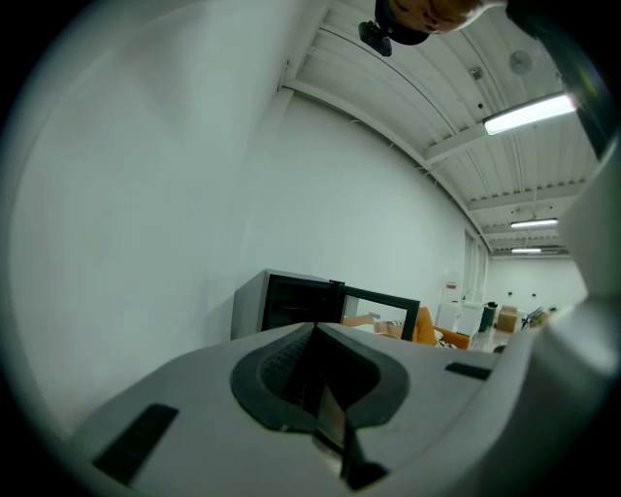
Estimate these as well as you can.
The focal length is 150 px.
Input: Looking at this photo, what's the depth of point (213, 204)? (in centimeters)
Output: roughly 69cm
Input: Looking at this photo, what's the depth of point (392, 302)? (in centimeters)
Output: roughly 53cm
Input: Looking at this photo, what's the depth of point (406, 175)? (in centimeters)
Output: roughly 166cm
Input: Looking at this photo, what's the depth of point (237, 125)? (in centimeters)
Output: roughly 67cm
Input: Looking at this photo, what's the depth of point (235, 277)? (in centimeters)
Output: roughly 85cm
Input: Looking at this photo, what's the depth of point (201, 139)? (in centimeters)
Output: roughly 42cm
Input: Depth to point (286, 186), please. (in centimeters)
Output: roughly 105cm
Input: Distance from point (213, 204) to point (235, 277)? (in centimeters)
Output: roughly 45cm
